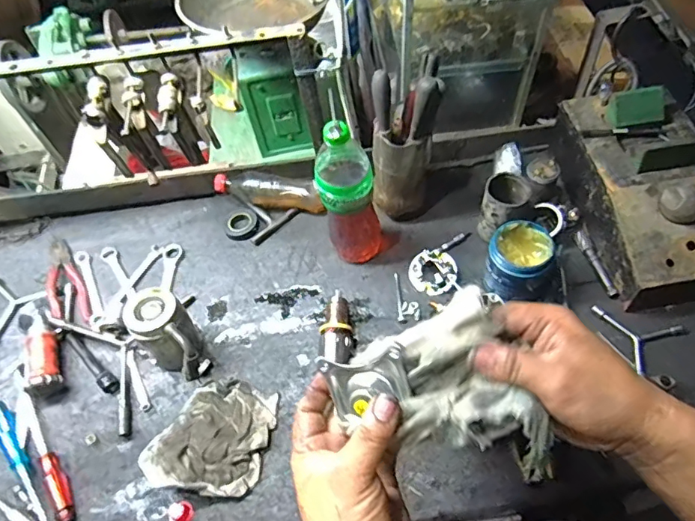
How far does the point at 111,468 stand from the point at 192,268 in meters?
0.320

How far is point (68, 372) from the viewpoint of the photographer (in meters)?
0.791

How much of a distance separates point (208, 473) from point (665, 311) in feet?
2.273

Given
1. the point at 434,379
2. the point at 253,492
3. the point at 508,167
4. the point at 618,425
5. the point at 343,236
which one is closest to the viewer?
the point at 618,425

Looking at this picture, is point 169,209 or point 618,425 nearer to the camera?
point 618,425

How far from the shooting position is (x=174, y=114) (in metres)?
0.670

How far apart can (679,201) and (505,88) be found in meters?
0.433

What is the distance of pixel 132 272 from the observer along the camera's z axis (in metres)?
0.881

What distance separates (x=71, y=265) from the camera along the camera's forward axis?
896 mm

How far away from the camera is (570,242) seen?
807 millimetres

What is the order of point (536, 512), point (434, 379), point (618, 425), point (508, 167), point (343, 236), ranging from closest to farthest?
1. point (618, 425)
2. point (434, 379)
3. point (536, 512)
4. point (343, 236)
5. point (508, 167)

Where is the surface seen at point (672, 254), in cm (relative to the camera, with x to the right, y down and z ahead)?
(46.4, -0.8, 69.6)

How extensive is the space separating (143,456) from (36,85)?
0.779 m

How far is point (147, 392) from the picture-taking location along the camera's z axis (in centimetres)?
76.0

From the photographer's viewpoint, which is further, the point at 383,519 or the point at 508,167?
the point at 508,167

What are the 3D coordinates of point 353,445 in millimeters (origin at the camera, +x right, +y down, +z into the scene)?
(5, 130, 358)

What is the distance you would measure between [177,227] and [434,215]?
45.5cm

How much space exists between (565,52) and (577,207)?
0.452 m

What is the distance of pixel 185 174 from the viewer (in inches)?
36.47

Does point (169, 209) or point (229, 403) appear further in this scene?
point (169, 209)

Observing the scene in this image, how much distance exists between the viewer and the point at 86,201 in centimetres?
97.9

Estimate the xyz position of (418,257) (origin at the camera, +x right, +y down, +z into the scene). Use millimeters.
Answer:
(113, -6, 803)

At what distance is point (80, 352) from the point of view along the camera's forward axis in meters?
0.805
